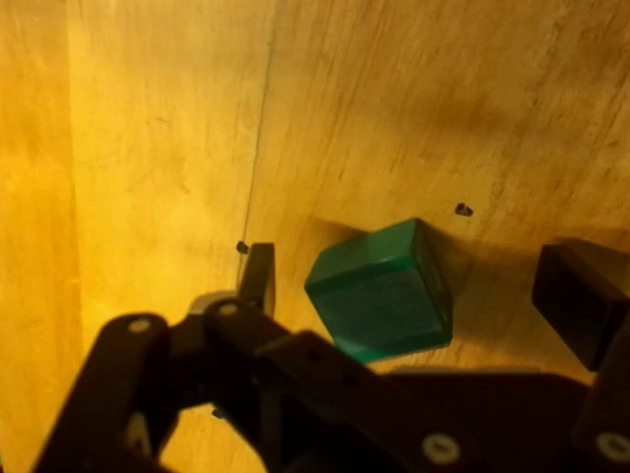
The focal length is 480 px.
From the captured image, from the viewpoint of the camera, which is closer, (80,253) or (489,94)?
(489,94)

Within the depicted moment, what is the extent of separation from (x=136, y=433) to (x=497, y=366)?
153 millimetres

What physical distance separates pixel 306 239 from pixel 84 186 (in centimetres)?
10.0

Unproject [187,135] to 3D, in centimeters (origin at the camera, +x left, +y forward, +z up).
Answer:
(4.9, 18.5, 3.9)

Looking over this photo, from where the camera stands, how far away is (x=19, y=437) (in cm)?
31.4

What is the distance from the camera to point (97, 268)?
0.228 meters

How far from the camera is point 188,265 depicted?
0.213 metres

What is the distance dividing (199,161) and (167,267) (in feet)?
0.183

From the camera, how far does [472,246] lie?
0.569 feet

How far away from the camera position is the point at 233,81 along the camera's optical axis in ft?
0.562

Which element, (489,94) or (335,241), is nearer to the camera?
(489,94)

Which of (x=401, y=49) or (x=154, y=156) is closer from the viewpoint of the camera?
(x=401, y=49)

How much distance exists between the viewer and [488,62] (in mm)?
147

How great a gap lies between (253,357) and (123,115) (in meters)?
0.134

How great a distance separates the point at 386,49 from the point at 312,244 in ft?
0.253

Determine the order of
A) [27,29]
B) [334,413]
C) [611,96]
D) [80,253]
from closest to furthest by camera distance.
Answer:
[334,413], [611,96], [27,29], [80,253]

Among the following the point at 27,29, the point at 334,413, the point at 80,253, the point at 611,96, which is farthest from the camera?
the point at 80,253

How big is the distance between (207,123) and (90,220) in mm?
78

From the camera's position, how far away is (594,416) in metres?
0.073

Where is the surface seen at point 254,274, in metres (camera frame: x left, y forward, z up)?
(0.017, 0.133, -0.010)

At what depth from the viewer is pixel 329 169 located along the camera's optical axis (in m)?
0.176

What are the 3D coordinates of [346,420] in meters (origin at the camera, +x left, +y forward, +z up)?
(-0.005, 0.075, -0.029)

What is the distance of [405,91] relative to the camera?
6.19 inches
